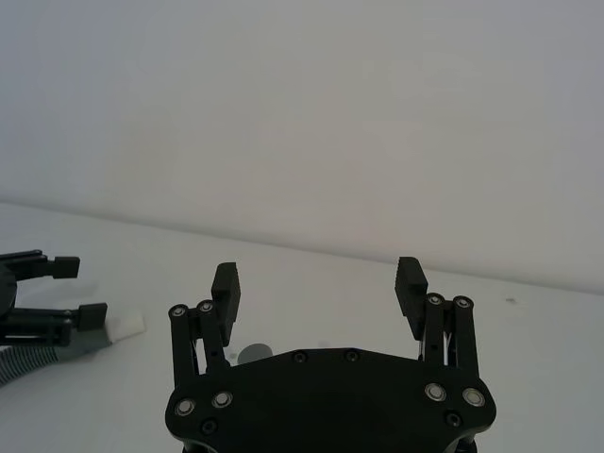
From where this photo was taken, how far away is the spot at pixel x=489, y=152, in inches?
From where the picture was taken, the spot at pixel x=489, y=152 is about 14.0 in away.
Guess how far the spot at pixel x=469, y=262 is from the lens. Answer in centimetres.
The spot at pixel x=469, y=262 has a depth from the camera of 41.5 cm.
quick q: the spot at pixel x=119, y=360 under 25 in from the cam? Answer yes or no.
yes
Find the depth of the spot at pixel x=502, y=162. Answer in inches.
The camera is separated from the spot at pixel x=502, y=162 by 14.1 in.
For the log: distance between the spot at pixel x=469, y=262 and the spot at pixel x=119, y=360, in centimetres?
Measured point to point, the spot at pixel x=469, y=262 and the spot at pixel x=119, y=360 are 36.3 cm apart.
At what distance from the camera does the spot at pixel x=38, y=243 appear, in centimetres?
In this image, the depth of the spot at pixel x=38, y=243 is roughly 40.9 cm.
